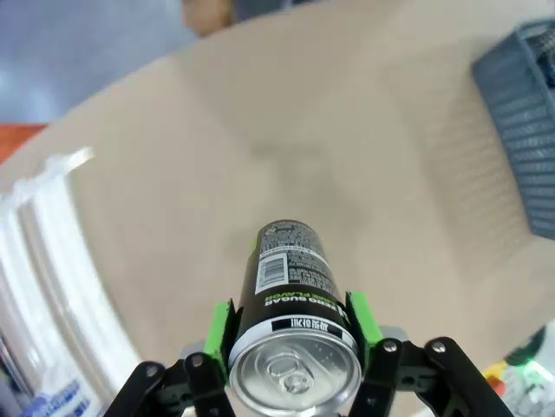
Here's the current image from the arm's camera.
(1) From this vantage point, how far off is pixel (260, 220), in mm? Digits only.
Solution: 355
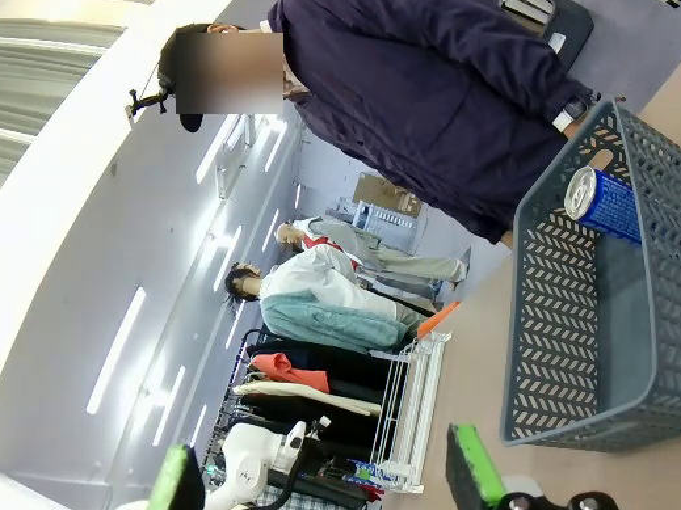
(2) From this vantage point, how far off is pixel (634, 344), in mm? Digits only.
Solution: 443
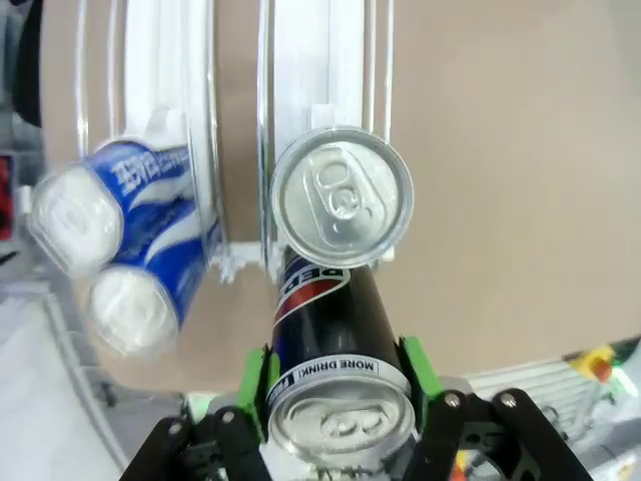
(3) From this vantage point, how far off is pixel (156, 446), in mm? Digits only.
Solution: 84
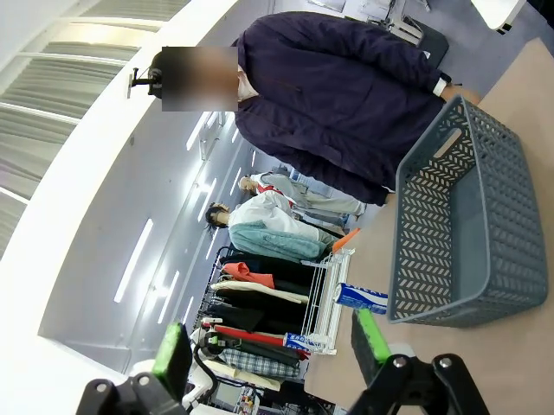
(4) From this vantage point, how far off is pixel (468, 361), in mm? Digits only.
Solution: 369
